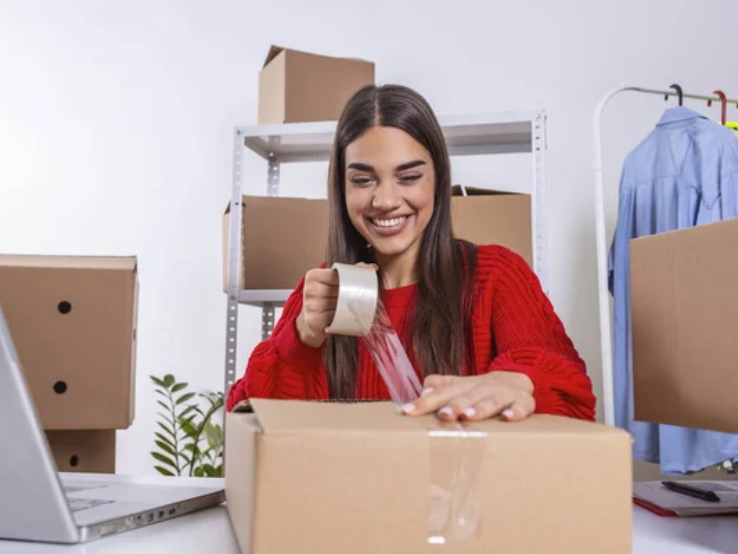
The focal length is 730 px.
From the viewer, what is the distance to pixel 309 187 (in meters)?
2.49

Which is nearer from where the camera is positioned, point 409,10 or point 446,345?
point 446,345

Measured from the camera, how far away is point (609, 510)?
1.40ft

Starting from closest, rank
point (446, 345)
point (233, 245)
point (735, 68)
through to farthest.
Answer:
1. point (446, 345)
2. point (233, 245)
3. point (735, 68)

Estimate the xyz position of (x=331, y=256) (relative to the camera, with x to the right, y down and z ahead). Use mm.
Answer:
(-62, -33, 1216)

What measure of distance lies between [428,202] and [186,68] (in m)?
1.78

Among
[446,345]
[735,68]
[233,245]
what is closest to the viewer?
[446,345]

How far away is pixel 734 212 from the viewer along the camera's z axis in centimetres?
169

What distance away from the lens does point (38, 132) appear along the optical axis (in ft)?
8.73

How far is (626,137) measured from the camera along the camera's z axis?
2.36 meters

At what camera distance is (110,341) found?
1.05 meters

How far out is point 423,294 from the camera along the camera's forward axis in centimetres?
114

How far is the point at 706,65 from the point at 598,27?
0.37 m

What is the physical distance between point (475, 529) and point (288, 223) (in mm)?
1494

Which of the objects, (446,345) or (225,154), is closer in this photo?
(446,345)

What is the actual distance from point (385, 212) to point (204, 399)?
1.61 m

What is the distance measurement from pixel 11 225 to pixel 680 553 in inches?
103

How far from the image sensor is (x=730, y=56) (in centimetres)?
234

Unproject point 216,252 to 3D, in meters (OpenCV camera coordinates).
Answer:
(-0.53, -0.08, 2.56)

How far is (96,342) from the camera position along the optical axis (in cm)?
105

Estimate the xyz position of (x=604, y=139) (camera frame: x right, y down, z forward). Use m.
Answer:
(0.77, -0.45, 2.38)

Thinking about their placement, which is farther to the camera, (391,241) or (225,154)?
(225,154)

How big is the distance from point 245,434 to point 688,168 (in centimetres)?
160
